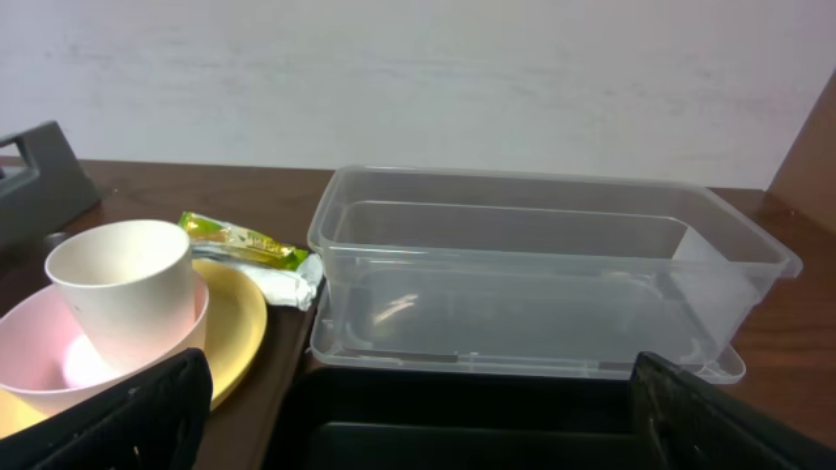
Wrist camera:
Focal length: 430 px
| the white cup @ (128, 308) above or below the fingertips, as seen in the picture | above |
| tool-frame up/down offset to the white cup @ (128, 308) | down: 0.068m |
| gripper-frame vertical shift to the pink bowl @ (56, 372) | down: 0.126m |
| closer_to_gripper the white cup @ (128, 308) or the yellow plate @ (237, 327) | the white cup |
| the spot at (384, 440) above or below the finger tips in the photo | below |
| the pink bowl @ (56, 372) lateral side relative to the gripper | left |
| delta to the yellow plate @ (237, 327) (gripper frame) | left: 0.132m, down: 0.121m, forward: 0.182m |
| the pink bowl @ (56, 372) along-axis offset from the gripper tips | 0.138m |
